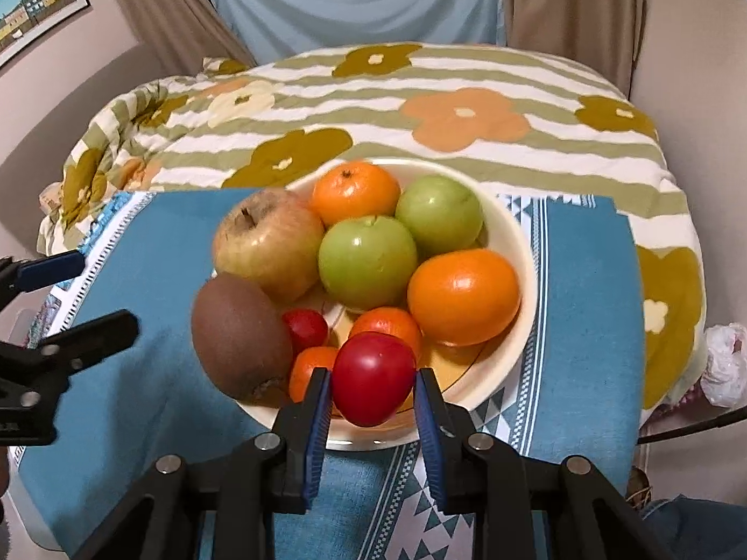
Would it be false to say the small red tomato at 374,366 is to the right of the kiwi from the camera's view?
no
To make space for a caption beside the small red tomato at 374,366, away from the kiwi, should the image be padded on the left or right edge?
right
